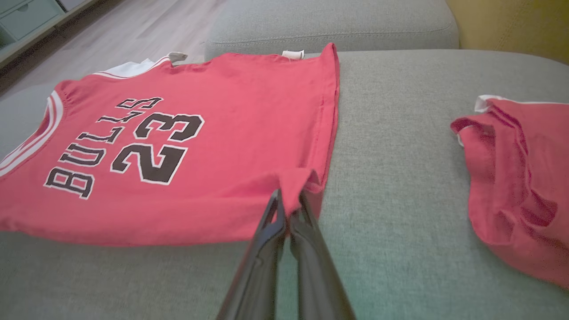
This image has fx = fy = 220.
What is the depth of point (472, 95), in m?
0.226
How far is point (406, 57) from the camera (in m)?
0.293
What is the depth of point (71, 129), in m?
0.267
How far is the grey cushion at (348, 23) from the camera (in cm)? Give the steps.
Physical span ~ 50.7 cm
Edges: (211, 30), (453, 19)
Span in the image = sqrt((453 - 211)**2 + (30 - 19)**2) = 242 px
Depth = focal length * physical span / span in the image = 220 * 50.7 / 242 = 46.1 cm
